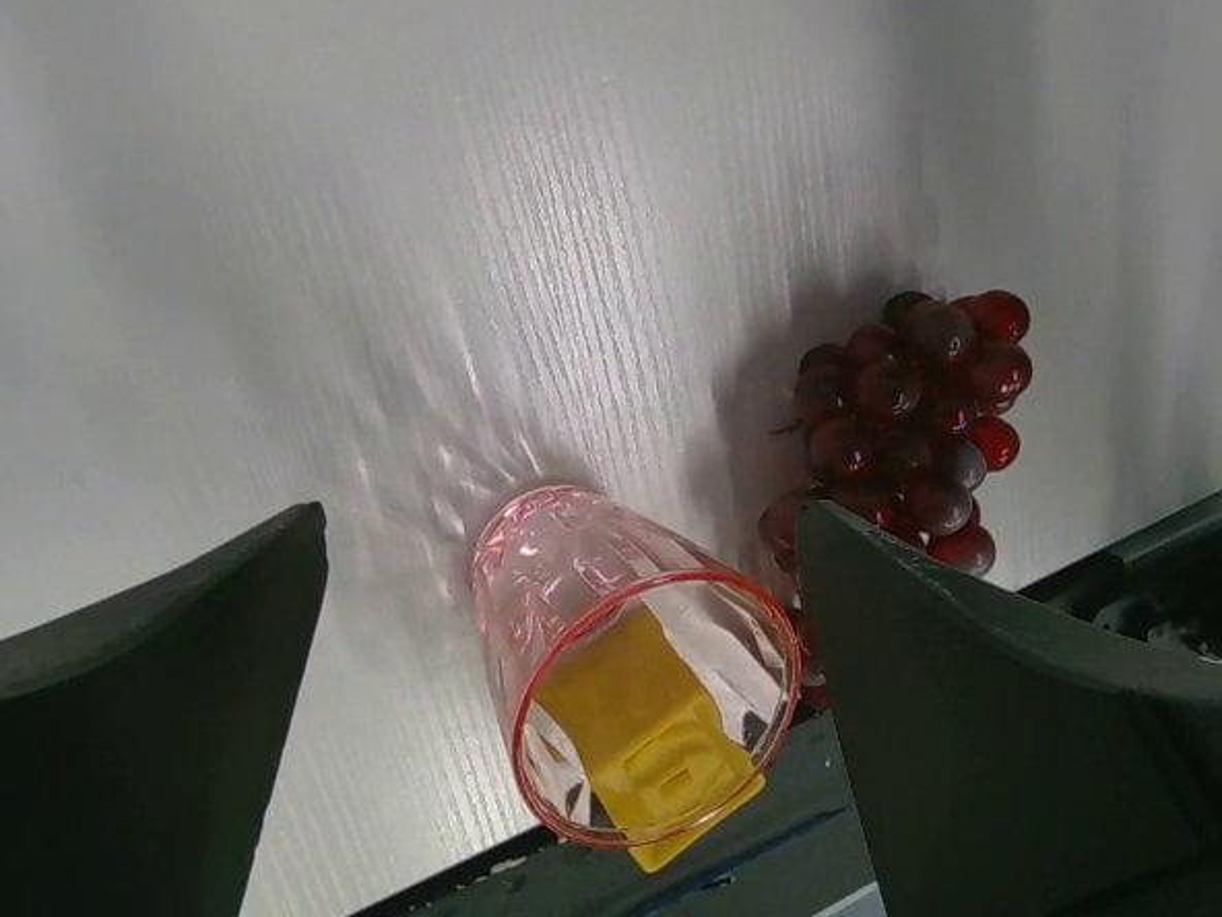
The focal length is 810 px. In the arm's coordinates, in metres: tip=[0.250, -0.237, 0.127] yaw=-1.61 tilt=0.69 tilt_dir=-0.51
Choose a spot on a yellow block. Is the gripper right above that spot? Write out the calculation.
Yellow block: at (649, 752)
Where the gripper would land: (430, 387)
Offset right in the image ≈ 0.055 m
Offset up in the image ≈ -0.117 m
Image right, in the arm's axes = (cos(yaw), sin(yaw)) = (cos(-1.61), sin(-1.61)) = (-0.039, -0.999)
Image up, in the arm's axes = (-sin(yaw), cos(yaw)) = (0.999, -0.039)
Move = offset right × image right + offset up × image up = 0.055 × (-0.039, -0.999) + (-0.117) × (0.999, -0.039) = (-0.119, -0.050) m
New position = tip + move = (0.250, -0.237) + (-0.119, -0.050) = (0.131, -0.287) m
Distance to move = √((-0.119)² + (-0.050)²) = 0.129 m
Lined up (within 0.02 m)? 0.129 ≥ 0.02, so no
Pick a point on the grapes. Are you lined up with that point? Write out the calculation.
Grapes: at (913, 422)
Where the gripper would land: (430, 387)
Offset right in the image ≈ 0.152 m
Offset up in the image ≈ -0.015 m
Image right, in the arm's axes = (cos(yaw), sin(yaw)) = (cos(-1.61), sin(-1.61)) = (-0.039, -0.999)
Image up, in the arm's axes = (-sin(yaw), cos(yaw)) = (0.999, -0.039)
Move = offset right × image right + offset up × image up = 0.152 × (-0.039, -0.999) + (-0.015) × (0.999, -0.039) = (-0.021, -0.151) m
New position = tip + move = (0.250, -0.237) + (-0.021, -0.151) = (0.229, -0.388) m
Distance to move = √((-0.021)² + (-0.151)²) = 0.152 m
Lined up (within 0.02 m)? 0.152 ≥ 0.02, so no
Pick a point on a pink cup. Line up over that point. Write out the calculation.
Pink cup: at (624, 670)
Where the gripper would land: (430, 387)
Offset right in the image ≈ 0.058 m
Offset up in the image ≈ -0.102 m
Image right, in the arm's axes = (cos(yaw), sin(yaw)) = (cos(-1.61), sin(-1.61)) = (-0.039, -0.999)
Image up, in the arm's axes = (-sin(yaw), cos(yaw)) = (0.999, -0.039)
Move = offset right × image right + offset up × image up = 0.058 × (-0.039, -0.999) + (-0.102) × (0.999, -0.039) = (-0.104, -0.054) m
New position = tip + move = (0.250, -0.237) + (-0.104, -0.054) = (0.146, -0.291) m
Distance to move = √((-0.104)² + (-0.054)²) = 0.117 m
Lined up before the move (within 0.02 m)? 0.117 ≥ 0.02, so no
